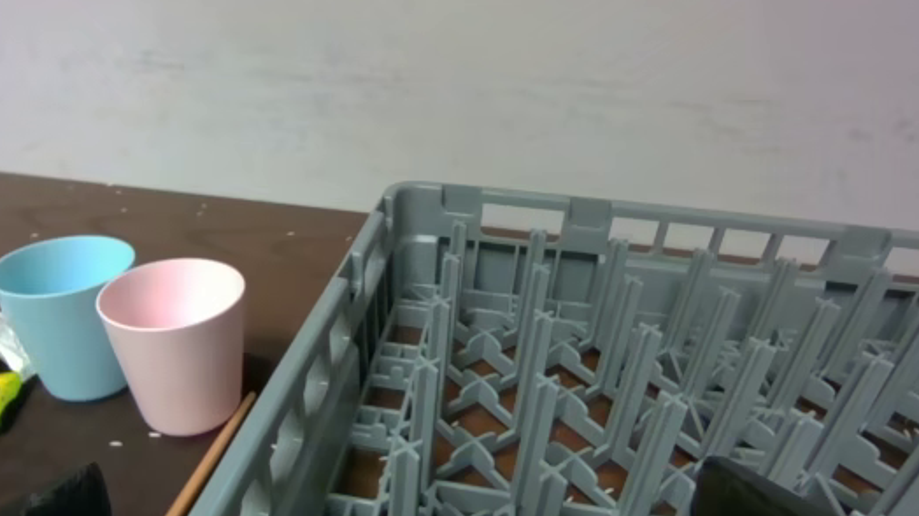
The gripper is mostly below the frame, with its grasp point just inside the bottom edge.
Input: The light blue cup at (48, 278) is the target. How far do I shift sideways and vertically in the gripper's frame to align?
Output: 220 mm to the left and 60 mm down
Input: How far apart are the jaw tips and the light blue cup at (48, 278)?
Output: 337 mm
